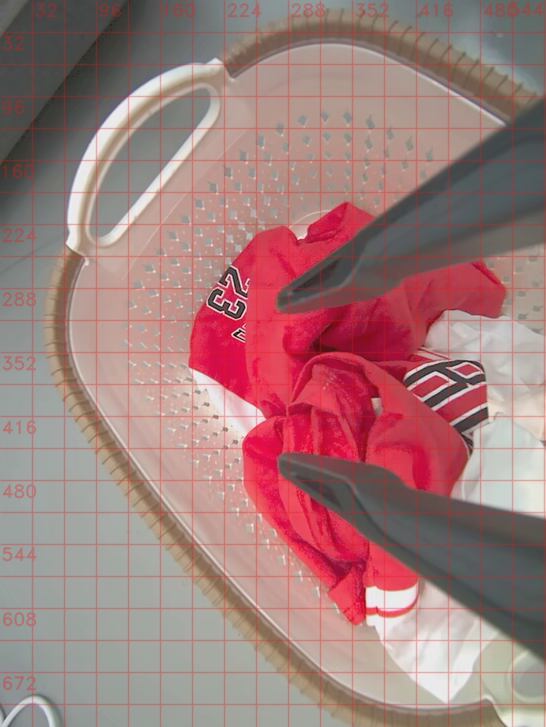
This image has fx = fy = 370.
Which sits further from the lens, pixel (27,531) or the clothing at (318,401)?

pixel (27,531)

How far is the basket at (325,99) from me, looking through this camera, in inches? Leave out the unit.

7.5

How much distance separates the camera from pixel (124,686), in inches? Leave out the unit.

14.0

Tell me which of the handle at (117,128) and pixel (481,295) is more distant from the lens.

pixel (481,295)

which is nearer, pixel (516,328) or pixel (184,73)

pixel (184,73)

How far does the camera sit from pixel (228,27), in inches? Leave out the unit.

13.5

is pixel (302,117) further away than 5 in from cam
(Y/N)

Y

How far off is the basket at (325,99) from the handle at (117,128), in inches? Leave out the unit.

4.2

